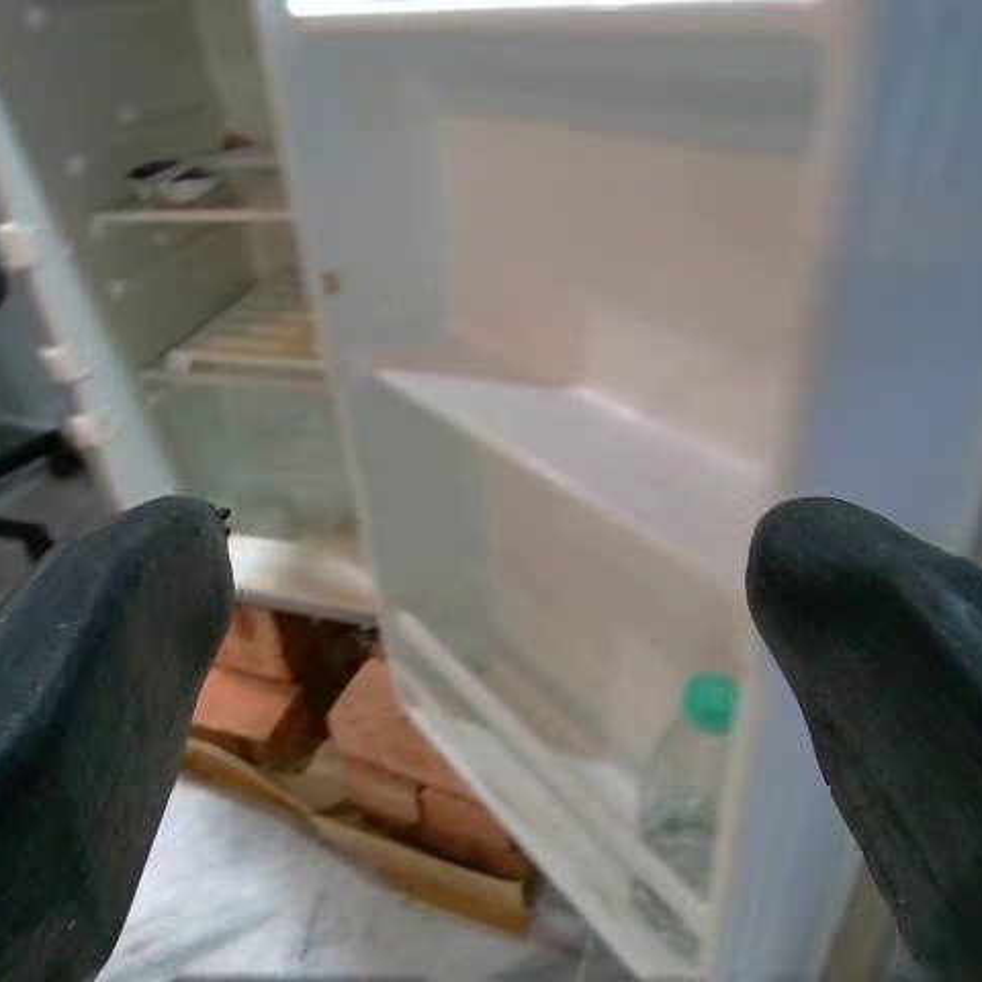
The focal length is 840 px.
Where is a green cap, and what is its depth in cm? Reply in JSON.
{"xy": [708, 694], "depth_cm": 43.8}
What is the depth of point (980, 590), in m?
0.07
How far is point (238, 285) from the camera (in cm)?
106.0
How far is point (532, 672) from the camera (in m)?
0.64
